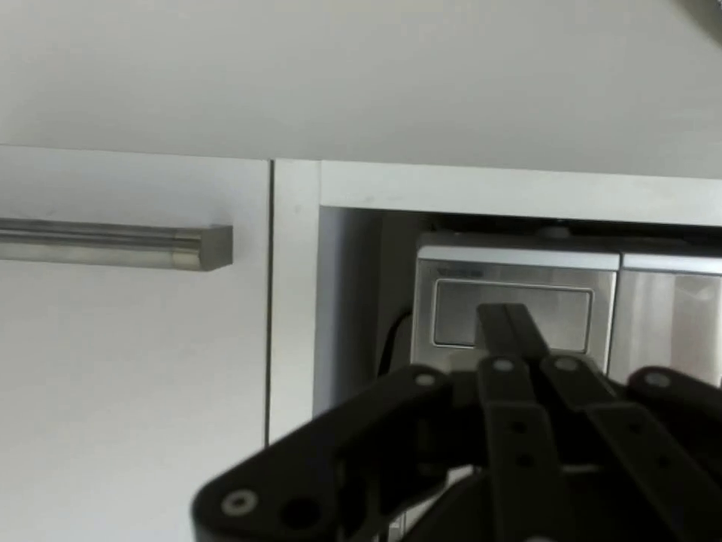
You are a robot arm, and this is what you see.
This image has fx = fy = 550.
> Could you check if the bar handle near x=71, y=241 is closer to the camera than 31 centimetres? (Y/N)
Y
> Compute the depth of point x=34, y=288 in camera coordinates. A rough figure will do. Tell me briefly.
The distance between the lens and point x=34, y=288 is 25 centimetres.
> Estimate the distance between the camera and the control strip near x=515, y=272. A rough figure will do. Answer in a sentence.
The control strip near x=515, y=272 is at a depth of 23 centimetres.
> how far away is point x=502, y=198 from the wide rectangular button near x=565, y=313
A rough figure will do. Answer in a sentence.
Taking depth into account, the wide rectangular button near x=565, y=313 and point x=502, y=198 are 6 centimetres apart.
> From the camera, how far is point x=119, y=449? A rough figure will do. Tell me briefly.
The distance from the camera to point x=119, y=449 is 25 centimetres.
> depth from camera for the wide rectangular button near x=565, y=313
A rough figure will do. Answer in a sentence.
The wide rectangular button near x=565, y=313 appears at a camera distance of 23 centimetres.
